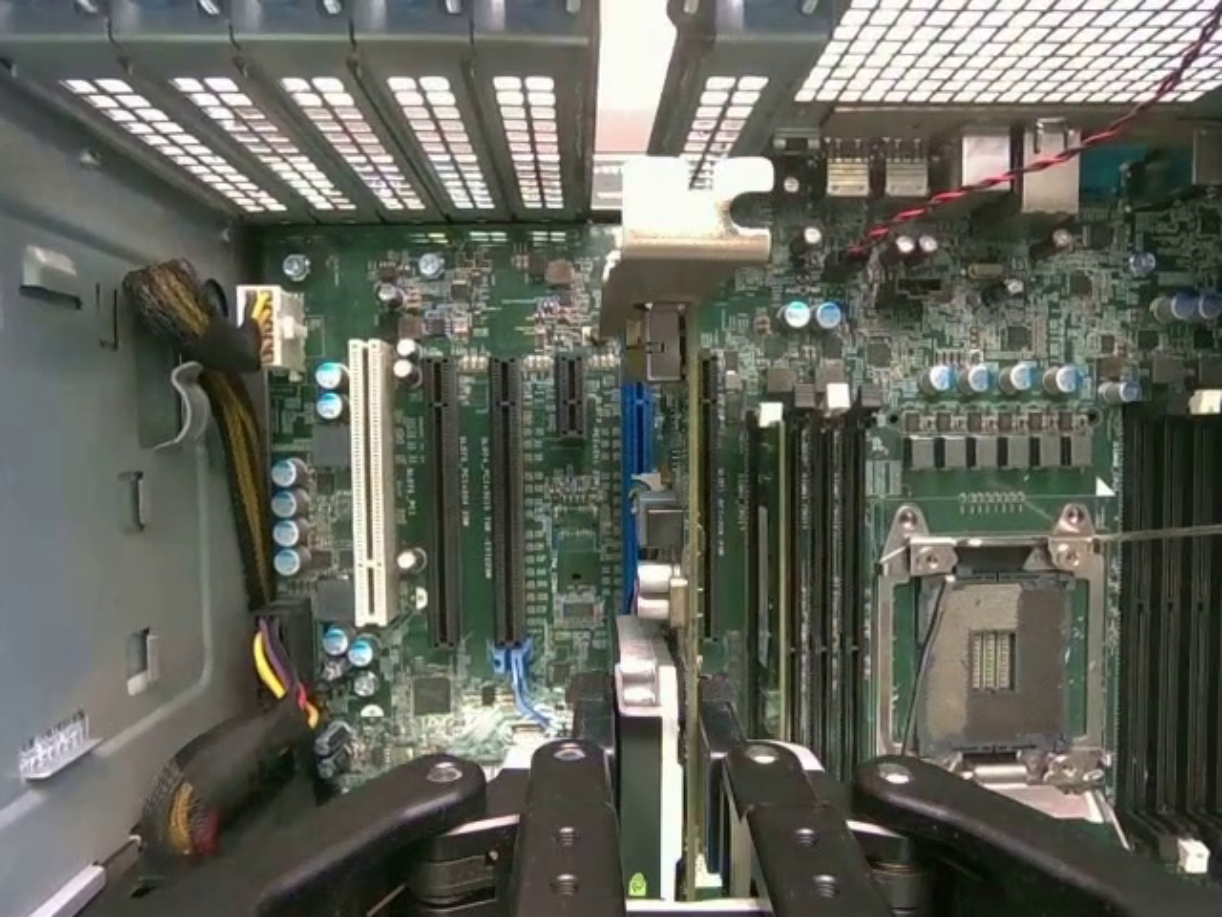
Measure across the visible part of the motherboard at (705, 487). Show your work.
Real size ≈ 27.2 cm
Edges: (280, 489), (1124, 487)
Apparent size = √((1124 - 280)² + (489 - 487)²) = 844 px
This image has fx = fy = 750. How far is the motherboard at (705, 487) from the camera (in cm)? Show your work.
Distance from the camera = focal length · real size / apparent size = 750 · 27.2 / 844 = 24.2 cm
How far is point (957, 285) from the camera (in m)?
0.241
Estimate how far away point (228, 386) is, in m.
0.207
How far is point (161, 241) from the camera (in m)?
0.189
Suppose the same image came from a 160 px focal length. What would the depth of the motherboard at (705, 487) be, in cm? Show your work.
Distance from the camera = focal length · real size / apparent size = 160 · 27.2 / 844 = 5.2 cm
